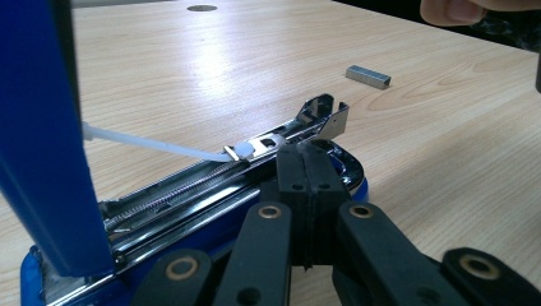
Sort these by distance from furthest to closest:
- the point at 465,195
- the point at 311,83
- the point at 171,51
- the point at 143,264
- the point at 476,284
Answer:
the point at 171,51, the point at 311,83, the point at 465,195, the point at 143,264, the point at 476,284

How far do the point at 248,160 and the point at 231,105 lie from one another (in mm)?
115

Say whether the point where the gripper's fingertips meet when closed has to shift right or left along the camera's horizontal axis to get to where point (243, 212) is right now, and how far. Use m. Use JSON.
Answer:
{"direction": "left", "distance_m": 0.018}

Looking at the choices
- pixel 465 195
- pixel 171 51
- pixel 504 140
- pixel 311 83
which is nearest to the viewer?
pixel 465 195

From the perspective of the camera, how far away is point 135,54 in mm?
281

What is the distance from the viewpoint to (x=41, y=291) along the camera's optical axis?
79mm

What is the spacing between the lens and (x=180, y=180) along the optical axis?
8.8 centimetres

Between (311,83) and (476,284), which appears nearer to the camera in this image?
(476,284)

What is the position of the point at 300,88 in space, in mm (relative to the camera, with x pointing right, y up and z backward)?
(24, 53, -225)

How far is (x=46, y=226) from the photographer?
0.065 m

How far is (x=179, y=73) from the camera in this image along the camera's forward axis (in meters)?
0.246

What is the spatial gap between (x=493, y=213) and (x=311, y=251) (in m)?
0.103

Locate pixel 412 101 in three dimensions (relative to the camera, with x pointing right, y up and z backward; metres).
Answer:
(0.109, 0.040, -0.212)

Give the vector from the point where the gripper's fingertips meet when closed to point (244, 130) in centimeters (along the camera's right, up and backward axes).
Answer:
(-2.6, 2.2, -6.3)

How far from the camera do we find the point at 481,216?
0.125 metres

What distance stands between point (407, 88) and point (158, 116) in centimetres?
19.6

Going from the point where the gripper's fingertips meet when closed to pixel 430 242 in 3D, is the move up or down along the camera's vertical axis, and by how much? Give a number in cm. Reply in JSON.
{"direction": "down", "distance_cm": 2.9}

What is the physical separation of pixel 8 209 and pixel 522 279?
0.585 ft

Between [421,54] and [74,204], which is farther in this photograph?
[421,54]

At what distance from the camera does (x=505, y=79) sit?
0.248m

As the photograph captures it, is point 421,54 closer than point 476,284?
No

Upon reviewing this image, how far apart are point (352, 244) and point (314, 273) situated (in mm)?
44

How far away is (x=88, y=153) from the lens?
0.511ft

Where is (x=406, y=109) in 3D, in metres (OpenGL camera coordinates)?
(0.099, 0.032, -0.202)

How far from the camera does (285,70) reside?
0.255 meters

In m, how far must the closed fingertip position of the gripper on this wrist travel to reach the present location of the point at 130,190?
0.081

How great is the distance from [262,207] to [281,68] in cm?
21.0
